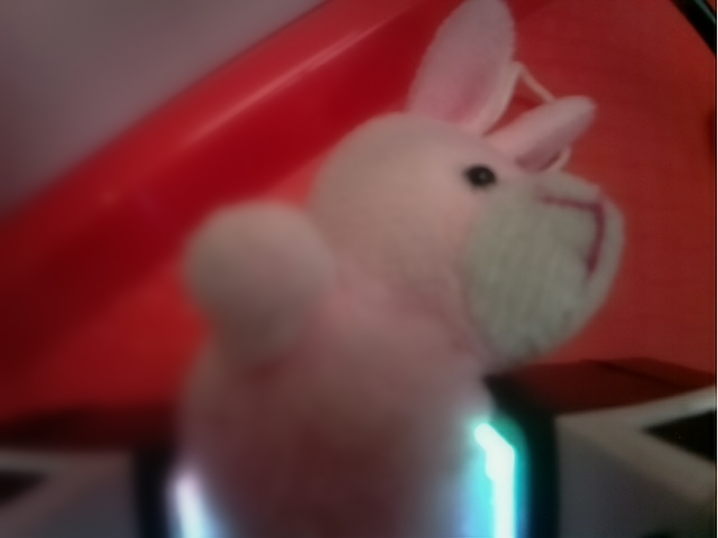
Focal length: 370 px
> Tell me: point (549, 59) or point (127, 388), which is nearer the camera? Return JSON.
{"answer": "point (127, 388)"}
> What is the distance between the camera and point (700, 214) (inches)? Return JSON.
{"answer_in": 5.4}
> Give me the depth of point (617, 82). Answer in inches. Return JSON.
{"answer_in": 5.8}
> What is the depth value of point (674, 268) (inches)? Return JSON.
{"answer_in": 5.3}
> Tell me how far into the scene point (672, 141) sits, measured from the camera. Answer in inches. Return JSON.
{"answer_in": 5.6}
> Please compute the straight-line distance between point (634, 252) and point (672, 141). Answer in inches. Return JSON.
{"answer_in": 2.2}
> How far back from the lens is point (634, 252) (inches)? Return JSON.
{"answer_in": 5.4}
